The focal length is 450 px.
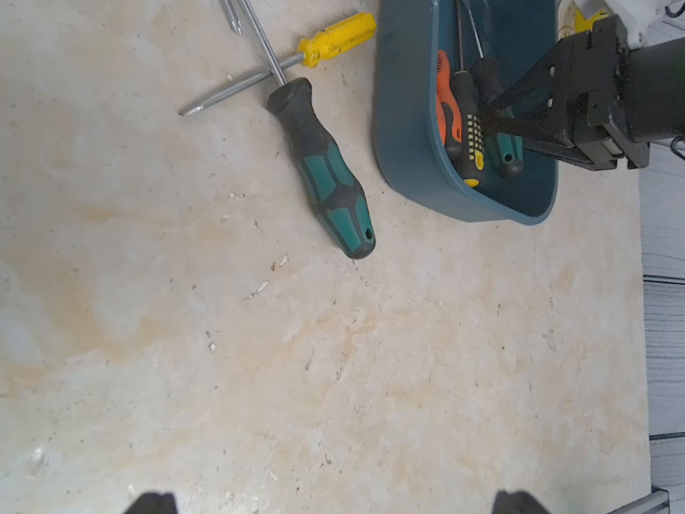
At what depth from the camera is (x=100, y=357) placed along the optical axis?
201mm

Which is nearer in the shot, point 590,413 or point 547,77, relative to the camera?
point 547,77

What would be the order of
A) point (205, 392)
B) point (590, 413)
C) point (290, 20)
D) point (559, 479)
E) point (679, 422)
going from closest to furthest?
point (205, 392) → point (290, 20) → point (559, 479) → point (590, 413) → point (679, 422)

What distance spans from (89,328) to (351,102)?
217 millimetres

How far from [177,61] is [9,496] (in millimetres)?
201

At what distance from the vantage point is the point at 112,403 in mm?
203

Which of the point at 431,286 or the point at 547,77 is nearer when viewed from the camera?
the point at 547,77

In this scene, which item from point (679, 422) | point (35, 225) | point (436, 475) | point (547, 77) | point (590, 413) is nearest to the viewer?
point (35, 225)

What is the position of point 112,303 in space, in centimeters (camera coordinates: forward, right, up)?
(20.6, -10.8, -2.0)

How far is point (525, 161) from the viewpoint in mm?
381

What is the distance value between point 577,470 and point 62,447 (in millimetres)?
512

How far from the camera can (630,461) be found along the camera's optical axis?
615 millimetres

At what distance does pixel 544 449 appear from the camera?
464mm

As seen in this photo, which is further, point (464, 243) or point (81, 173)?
point (464, 243)

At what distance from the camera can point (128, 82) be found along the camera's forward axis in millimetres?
216

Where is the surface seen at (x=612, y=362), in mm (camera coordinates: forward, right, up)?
(596, 340, -124)

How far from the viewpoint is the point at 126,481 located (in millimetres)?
205

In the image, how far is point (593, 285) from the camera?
1.879ft

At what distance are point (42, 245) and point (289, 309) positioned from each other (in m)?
0.134

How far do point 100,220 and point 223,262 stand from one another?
65 mm

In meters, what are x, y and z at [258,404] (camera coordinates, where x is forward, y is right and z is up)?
(0.254, -0.048, -0.077)

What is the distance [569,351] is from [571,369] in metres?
0.018

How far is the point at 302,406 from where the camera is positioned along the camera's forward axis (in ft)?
0.897
